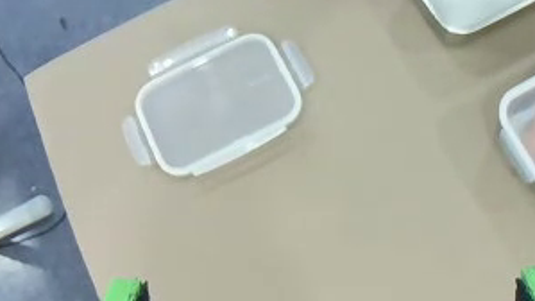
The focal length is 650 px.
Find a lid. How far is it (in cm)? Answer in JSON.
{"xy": [224, 95], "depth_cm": 76.9}
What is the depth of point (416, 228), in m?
0.715
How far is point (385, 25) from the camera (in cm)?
80.0
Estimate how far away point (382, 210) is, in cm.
72.3
